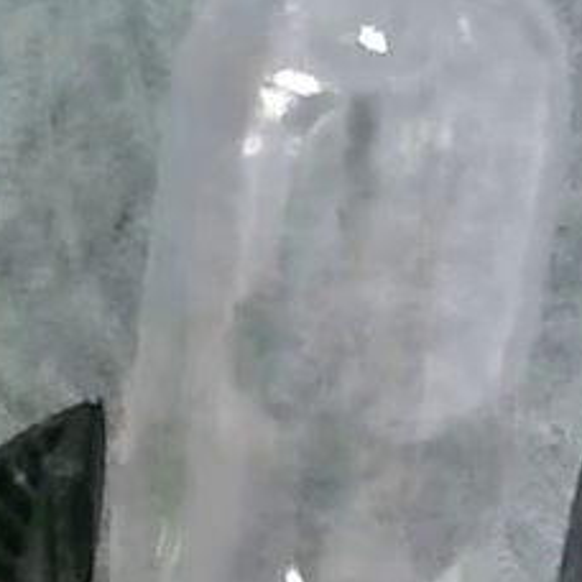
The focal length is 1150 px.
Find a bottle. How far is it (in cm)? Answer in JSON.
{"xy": [361, 144], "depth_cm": 14.7}
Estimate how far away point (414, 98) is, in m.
0.148
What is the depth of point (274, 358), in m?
0.149
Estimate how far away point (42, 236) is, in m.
0.141
